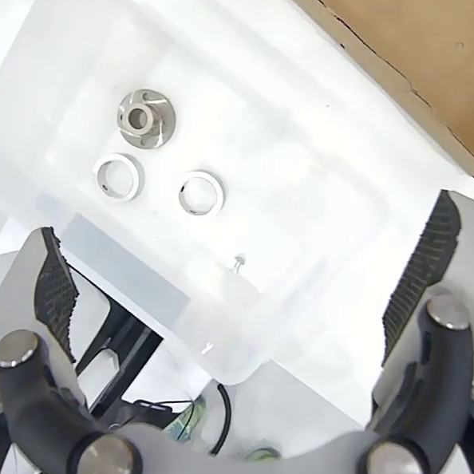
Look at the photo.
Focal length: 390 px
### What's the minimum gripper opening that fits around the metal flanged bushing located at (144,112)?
0.051 m

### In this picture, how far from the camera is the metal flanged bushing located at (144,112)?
0.355 m

